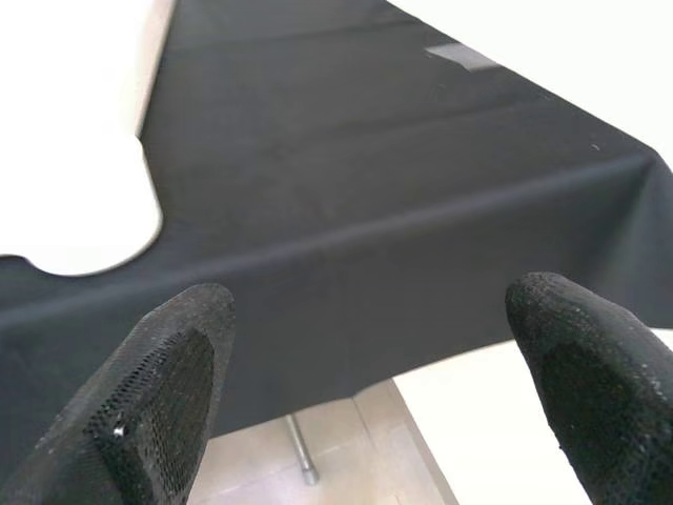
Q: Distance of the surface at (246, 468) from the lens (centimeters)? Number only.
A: 83.1
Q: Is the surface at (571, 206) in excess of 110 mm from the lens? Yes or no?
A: yes
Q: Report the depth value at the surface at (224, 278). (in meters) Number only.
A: 0.208
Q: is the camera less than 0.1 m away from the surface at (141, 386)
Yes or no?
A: yes
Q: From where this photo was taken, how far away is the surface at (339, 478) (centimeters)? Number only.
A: 82.1
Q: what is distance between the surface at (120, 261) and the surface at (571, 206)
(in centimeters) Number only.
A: 25.1
